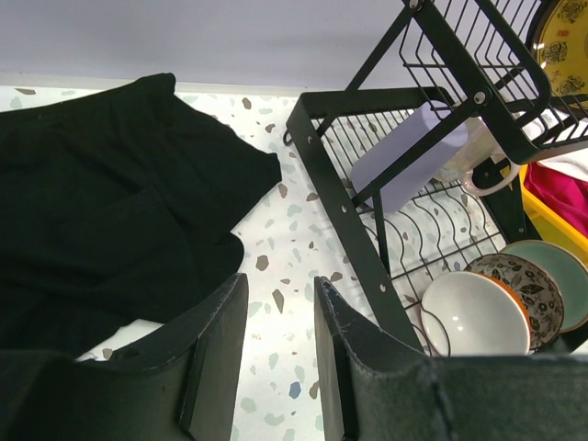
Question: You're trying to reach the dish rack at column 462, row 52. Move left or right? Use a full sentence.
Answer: Measured against the claw, the dish rack at column 462, row 52 lies right.

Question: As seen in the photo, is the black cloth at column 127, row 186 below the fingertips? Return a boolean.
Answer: False.

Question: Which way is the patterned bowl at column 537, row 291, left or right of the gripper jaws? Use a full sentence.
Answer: To line up with the patterned bowl at column 537, row 291, the gripper must shift right.

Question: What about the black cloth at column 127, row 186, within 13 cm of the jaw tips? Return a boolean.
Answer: false

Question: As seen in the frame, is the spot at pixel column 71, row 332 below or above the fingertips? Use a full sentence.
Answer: In the frame, the spot at pixel column 71, row 332 is below the fingertips.

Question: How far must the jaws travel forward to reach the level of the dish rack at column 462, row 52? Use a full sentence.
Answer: Projected onto the approach axis, the distance from the fingertips to the dish rack at column 462, row 52 comes to 18.0 cm.

